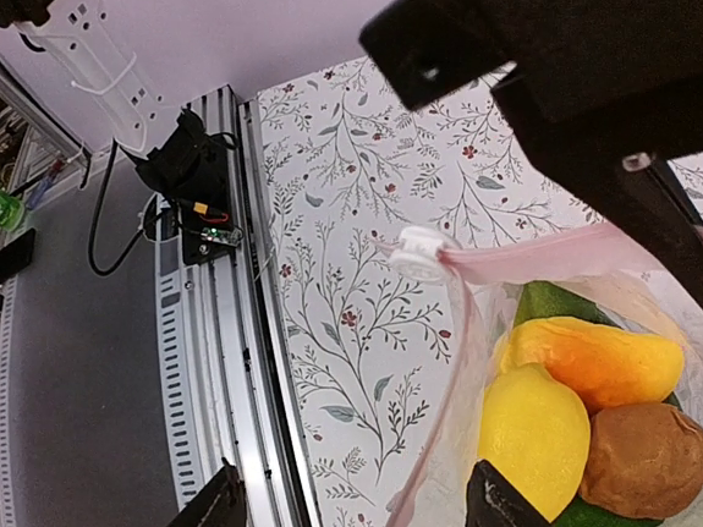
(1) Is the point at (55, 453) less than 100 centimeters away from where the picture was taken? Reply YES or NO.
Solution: YES
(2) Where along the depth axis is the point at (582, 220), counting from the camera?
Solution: Approximately 39.8 centimeters
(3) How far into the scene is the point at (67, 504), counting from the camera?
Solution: Approximately 38.6 centimeters
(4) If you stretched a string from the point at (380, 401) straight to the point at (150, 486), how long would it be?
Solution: Approximately 27.6 centimeters
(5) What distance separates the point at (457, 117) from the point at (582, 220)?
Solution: Approximately 19.8 centimeters
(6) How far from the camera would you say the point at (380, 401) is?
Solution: Approximately 37.2 centimeters
